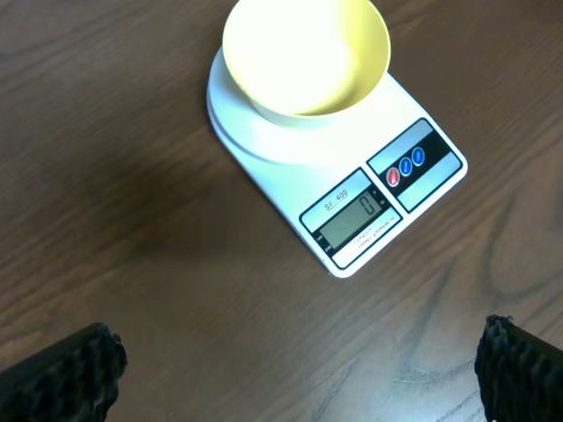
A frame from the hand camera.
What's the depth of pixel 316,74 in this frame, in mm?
310 mm
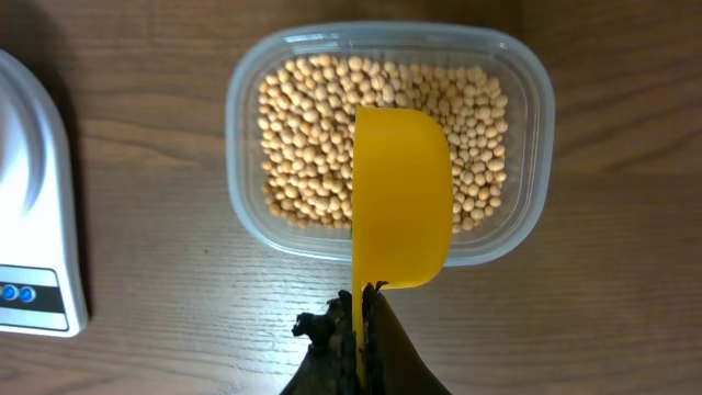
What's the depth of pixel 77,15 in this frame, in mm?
248 mm
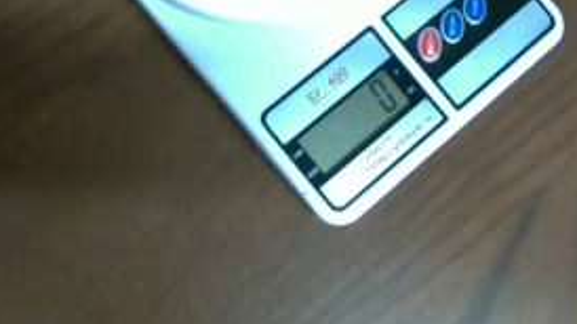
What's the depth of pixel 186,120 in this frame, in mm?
319 mm
